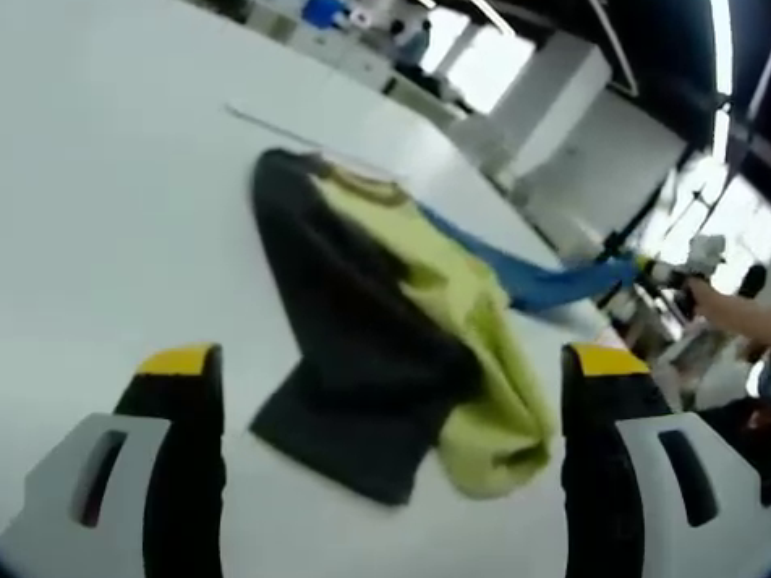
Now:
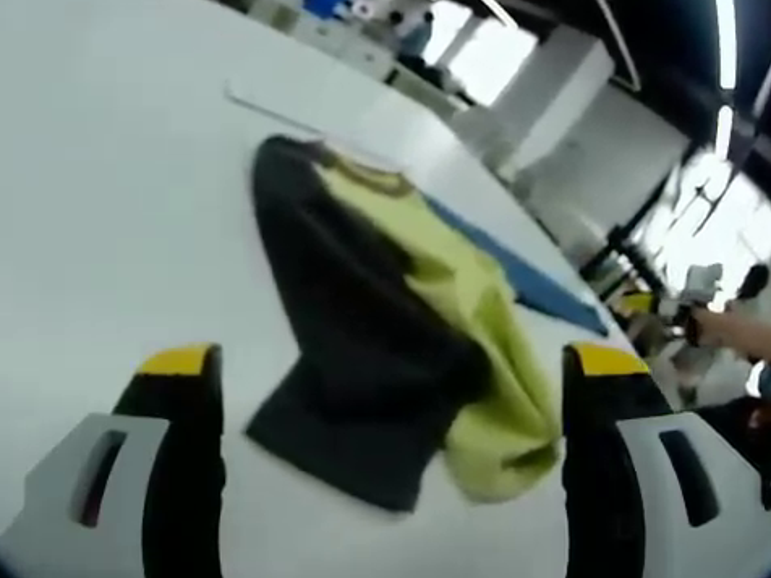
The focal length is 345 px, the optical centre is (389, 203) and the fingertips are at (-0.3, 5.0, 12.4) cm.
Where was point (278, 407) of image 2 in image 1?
[279, 406]
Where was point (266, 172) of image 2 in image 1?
[264, 183]
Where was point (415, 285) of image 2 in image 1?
[409, 292]
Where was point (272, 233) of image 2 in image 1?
[273, 241]
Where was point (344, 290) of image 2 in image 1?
[341, 296]
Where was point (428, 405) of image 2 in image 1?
[422, 404]
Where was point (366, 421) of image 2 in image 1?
[364, 419]
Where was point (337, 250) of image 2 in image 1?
[334, 258]
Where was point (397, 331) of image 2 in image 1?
[392, 334]
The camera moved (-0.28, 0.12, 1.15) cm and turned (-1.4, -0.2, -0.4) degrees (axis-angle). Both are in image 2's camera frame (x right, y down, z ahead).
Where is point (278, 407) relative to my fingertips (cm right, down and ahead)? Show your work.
Same point in image 1: (279, 406)
Lens distortion: large, but it mostly cancels out here
Without the rotation = (279, 406) rotated by (1.4, 0.2, 0.4) degrees = (280, 394)
Disparity in y = 394 - 407 = -13 px
Pixels from centre = 394 - 203 = 191 px
Depth = (focal length * move down - pixels from centre * move ahead) / disparity = (345 * 0.12 - 191 * 1.15) / (-13) = (41.4 - 219.65) / (-13) = -178.25 / (-13) = 13.7 cm
Right of the camera: about -5.3 cm
Down from the camera: about 9.7 cm
Offset = (right, down, depth) - fingertips = (-5.3, 9.7, 13.7) - (-0.3, 5.0, 12.4) = (-5.0, 4.7, 1.3) cm
Would closing now pinch that exact spot? no
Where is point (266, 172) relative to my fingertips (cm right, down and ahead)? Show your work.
Same point in image 1: (264, 183)
Lens distortion: small
Without the rotation = (264, 183) rotated by (1.4, 0.2, 0.4) degrees = (265, 174)
Disparity in y = 174 - 172 = 2 px, too small to triangulate
Depth: about 25.1 cm
Right of the camera: about -9.4 cm
Down from the camera: about -2.4 cm
Offset = (right, down, depth) - fingertips = (-9.4, -2.4, 25.1) - (-0.3, 5.0, 12.4) = (-9.1, -7.4, 12.7) cm
Would closing now pinch that exact spot? no
